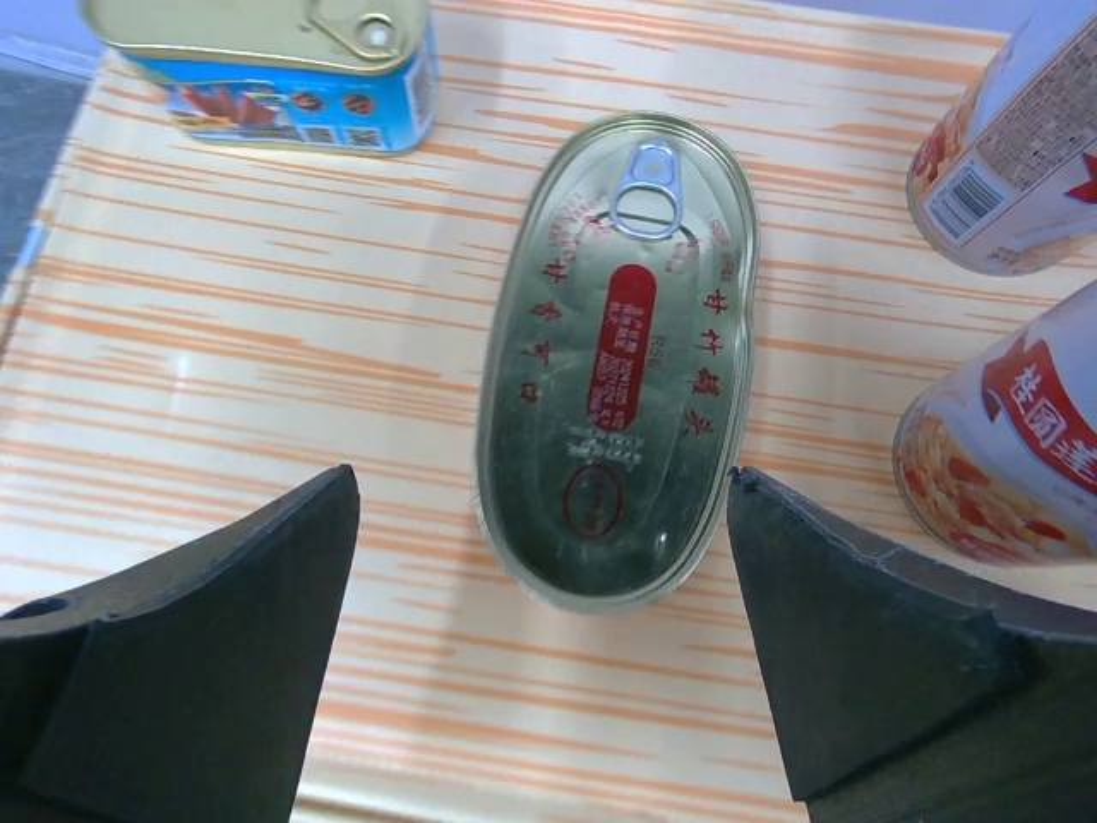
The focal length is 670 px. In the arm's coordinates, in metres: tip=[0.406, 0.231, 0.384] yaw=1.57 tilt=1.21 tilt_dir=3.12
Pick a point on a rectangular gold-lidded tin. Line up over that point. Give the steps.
Rectangular gold-lidded tin: at (329, 76)
Going straight down, the gripper lands at: (536, 510)
Offset right in the picture ≈ -0.063 m
Offset up in the picture ≈ 0.130 m
Picture right, in the arm's axes = (cos(yaw), sin(yaw)) = (cos(1.57), sin(1.57)) = (0.001, 1.000)
Picture up, in the arm's axes = (-sin(yaw), cos(yaw)) = (-1.000, 0.001)
Move = offset right × picture right + offset up × picture up = -0.063 × (0.001, 1.000) + 0.130 × (-1.000, 0.001) = (-0.130, -0.063) m
Target = tip + move = (0.406, 0.231) + (-0.130, -0.063) = (0.276, 0.168) m
Length of the move = √((-0.130)² + (-0.063)²) = 0.144 m
Lined up already (within 0.02 m)? 0.144 ≥ 0.02, so no
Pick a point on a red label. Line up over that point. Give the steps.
Red label: at (629, 300)
Going straight down, the gripper lands at: (536, 510)
Offset right in the picture ≈ 0.026 m
Offset up in the picture ≈ 0.059 m
Picture right, in the arm's axes = (cos(yaw), sin(yaw)) = (cos(1.57), sin(1.57)) = (0.001, 1.000)
Picture up, in the arm's axes = (-sin(yaw), cos(yaw)) = (-1.000, 0.001)
Move = offset right × picture right + offset up × picture up = 0.026 × (0.001, 1.000) + 0.059 × (-1.000, 0.001) = (-0.059, 0.026) m
Target = tip + move = (0.406, 0.231) + (-0.059, 0.026) = (0.347, 0.257) m
Length of the move = √((-0.059)² + 0.026²) = 0.064 m
Lined up already (within 0.02 m)? 0.064 ≥ 0.02, so no
